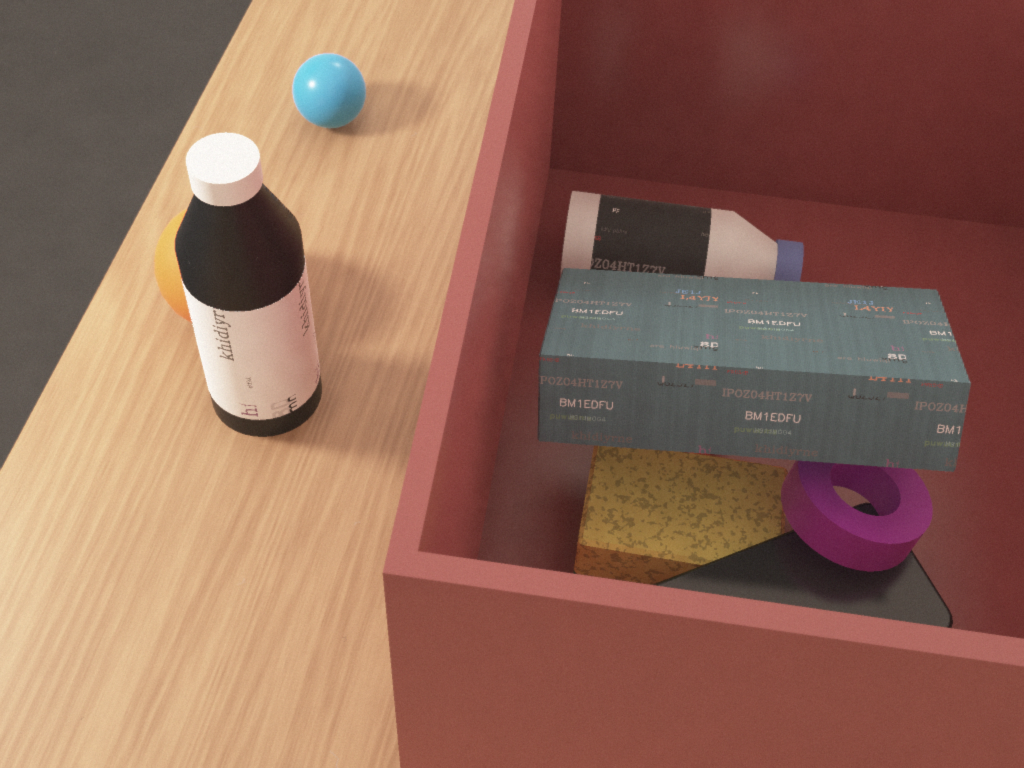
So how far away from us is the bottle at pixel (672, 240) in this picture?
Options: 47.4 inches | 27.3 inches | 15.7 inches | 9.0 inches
27.3 inches
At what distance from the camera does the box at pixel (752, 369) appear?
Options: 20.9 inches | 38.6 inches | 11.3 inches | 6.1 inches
20.9 inches
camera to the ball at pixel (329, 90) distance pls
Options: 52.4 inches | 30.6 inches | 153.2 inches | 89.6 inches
30.6 inches
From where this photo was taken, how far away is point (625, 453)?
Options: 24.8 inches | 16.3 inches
24.8 inches
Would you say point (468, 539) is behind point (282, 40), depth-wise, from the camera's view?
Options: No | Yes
No
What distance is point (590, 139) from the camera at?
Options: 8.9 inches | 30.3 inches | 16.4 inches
30.3 inches
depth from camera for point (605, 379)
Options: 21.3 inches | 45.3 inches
21.3 inches
